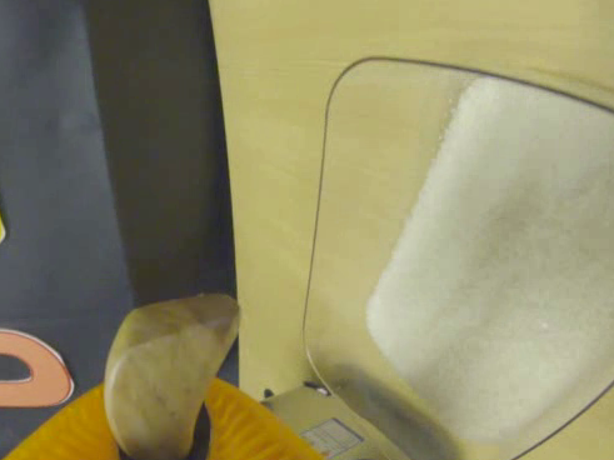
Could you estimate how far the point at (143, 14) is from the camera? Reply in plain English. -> About 42.4 cm from the camera.
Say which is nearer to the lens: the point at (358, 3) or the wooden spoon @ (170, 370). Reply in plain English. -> The closer one is the wooden spoon @ (170, 370).
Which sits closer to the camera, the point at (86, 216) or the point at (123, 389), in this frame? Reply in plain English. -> I'd say the point at (123, 389).
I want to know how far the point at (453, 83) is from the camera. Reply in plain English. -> Roughly 27.7 cm from the viewpoint.
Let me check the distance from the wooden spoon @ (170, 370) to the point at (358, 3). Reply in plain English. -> I'd say 35.5 cm.
